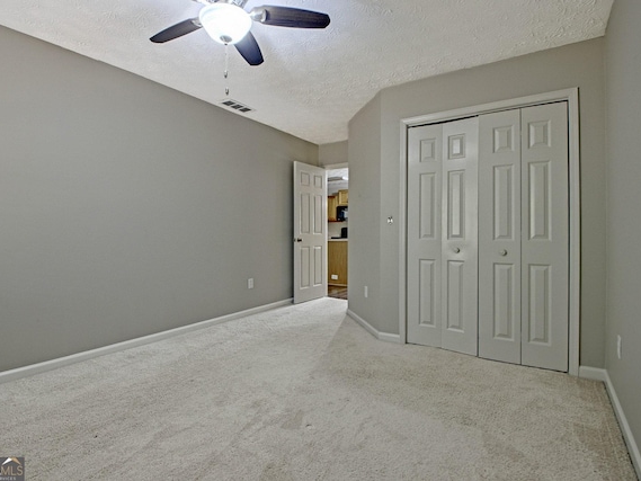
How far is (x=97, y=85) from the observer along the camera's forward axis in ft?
9.39

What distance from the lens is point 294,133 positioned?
4.98 metres

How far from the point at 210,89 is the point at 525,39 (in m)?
2.79

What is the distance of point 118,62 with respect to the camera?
114 inches

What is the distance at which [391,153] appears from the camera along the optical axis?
3.37 metres

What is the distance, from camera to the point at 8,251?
7.82 ft

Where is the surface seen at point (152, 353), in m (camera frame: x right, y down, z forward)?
(-1.50, 1.00, 3.00)

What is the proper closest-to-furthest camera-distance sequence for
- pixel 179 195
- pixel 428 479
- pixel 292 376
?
pixel 428 479 → pixel 292 376 → pixel 179 195

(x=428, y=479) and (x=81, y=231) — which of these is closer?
(x=428, y=479)

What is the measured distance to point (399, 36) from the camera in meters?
2.49

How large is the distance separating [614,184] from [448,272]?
1.30m

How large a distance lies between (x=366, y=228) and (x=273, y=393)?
217cm

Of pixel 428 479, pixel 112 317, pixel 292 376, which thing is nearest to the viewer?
pixel 428 479

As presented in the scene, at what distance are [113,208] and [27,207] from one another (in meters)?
0.61

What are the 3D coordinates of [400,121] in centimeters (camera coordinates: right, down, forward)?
(76, -115, 328)

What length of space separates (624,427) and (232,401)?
6.98ft

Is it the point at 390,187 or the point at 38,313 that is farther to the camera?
the point at 390,187

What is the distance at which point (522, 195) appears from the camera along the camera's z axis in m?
2.76

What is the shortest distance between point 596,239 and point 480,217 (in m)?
0.78

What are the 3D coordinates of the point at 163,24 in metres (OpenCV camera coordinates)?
(-1.09, -1.50, 2.35)

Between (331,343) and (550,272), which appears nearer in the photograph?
(550,272)

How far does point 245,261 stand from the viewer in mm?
4319

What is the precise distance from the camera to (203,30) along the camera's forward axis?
2.44 metres
